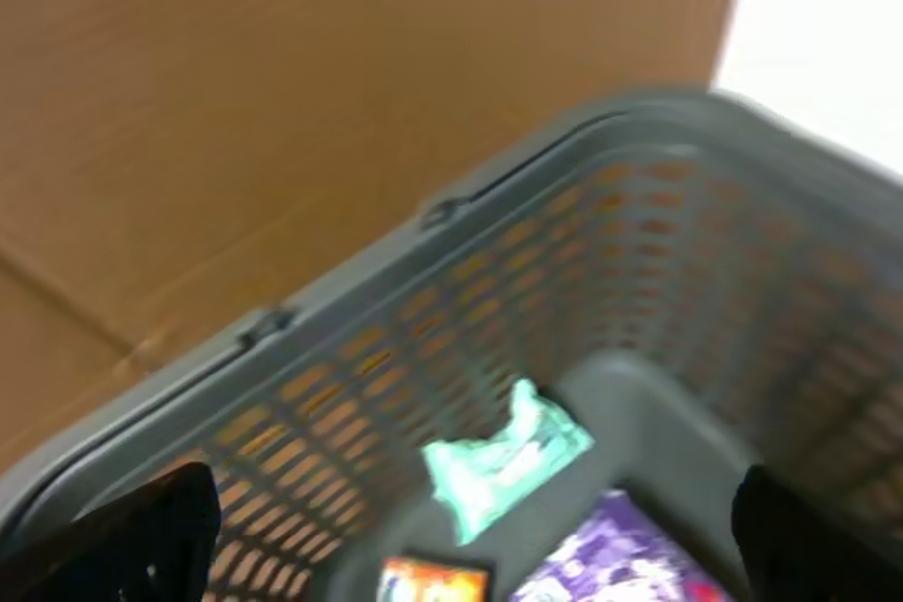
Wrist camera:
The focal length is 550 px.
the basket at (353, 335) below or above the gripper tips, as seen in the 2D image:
above
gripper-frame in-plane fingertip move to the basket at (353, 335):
left by 6 cm and down by 7 cm
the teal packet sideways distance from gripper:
right by 2 cm
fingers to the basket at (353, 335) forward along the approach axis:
17 cm
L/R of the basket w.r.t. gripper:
left
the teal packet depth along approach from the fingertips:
25 cm
